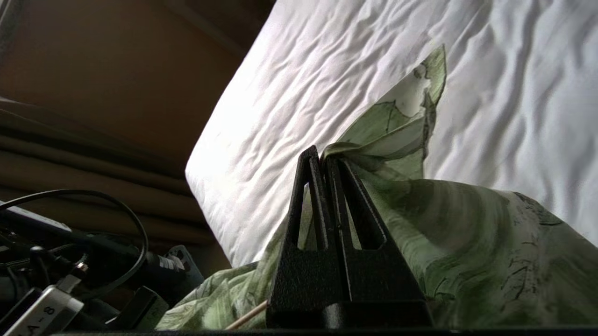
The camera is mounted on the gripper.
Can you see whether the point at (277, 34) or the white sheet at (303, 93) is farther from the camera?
the point at (277, 34)
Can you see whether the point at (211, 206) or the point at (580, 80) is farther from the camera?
the point at (211, 206)
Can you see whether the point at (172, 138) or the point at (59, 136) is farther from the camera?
the point at (172, 138)
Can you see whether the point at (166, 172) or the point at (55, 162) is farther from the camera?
the point at (166, 172)
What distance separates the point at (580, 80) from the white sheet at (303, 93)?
~42.3 cm
